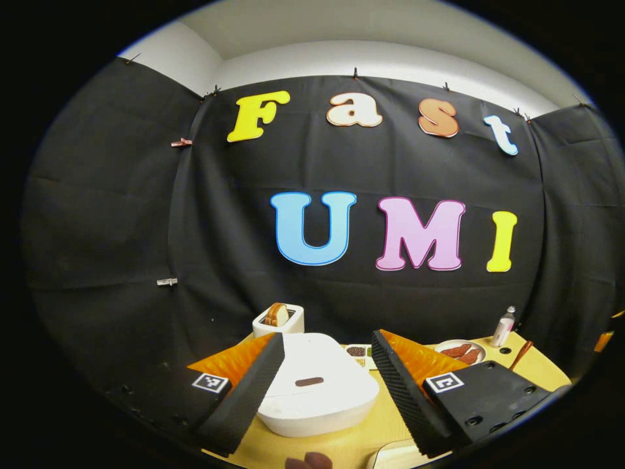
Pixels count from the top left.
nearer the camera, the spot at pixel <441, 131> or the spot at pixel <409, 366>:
the spot at pixel <409, 366>
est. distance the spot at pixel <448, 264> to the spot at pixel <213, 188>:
100.7cm
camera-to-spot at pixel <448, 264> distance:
66.0cm
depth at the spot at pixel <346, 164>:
74.1cm
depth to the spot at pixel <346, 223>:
73.9cm
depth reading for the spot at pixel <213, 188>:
79.1cm
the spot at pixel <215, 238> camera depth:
79.3cm
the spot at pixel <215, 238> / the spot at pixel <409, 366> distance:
84.7cm
